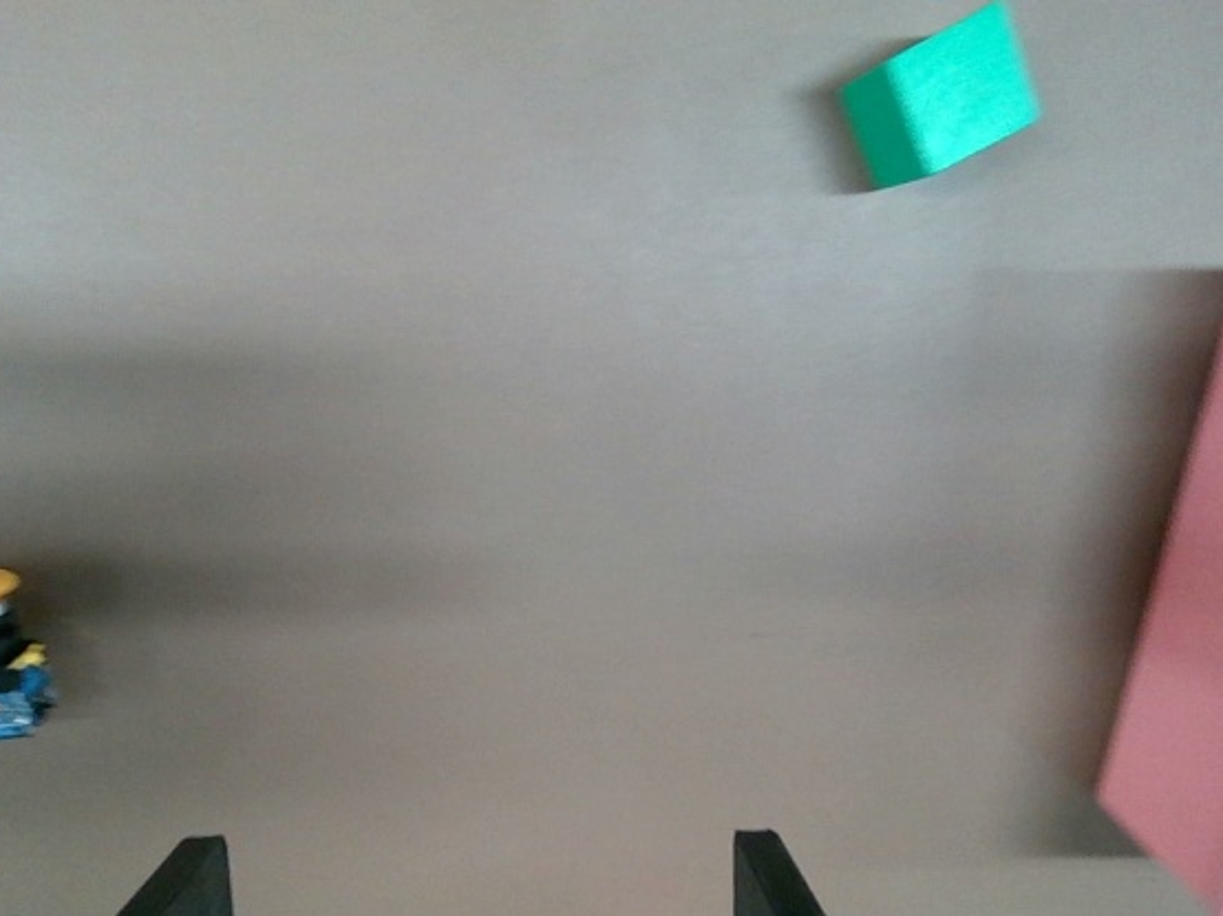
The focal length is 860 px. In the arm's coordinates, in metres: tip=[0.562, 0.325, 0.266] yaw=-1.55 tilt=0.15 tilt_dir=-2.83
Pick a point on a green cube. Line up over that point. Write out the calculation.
Green cube: pixel (948, 98)
Where the gripper would land: (487, 513)
Gap right in the picture ≈ 0.188 m
Gap up in the picture ≈ 0.178 m
Picture right, in the arm's axes = (cos(yaw), sin(yaw)) = (cos(-1.55), sin(-1.55)) = (0.021, -1.000)
Picture up, in the arm's axes = (-sin(yaw), cos(yaw)) = (1.000, 0.021)
Move = gap right * picture right + gap up * picture up = 0.188 * (0.021, -1.000) + 0.178 * (1.000, 0.021) = (0.182, -0.184) m
Target = tip + move = (0.562, 0.325) + (0.182, -0.184) = (0.744, 0.141) m
Length of the move = sqrt(0.182^2 + (-0.184)^2) = 0.259 m
Lined up before moving (within 0.02 m)? 0.259 >= 0.02, so no
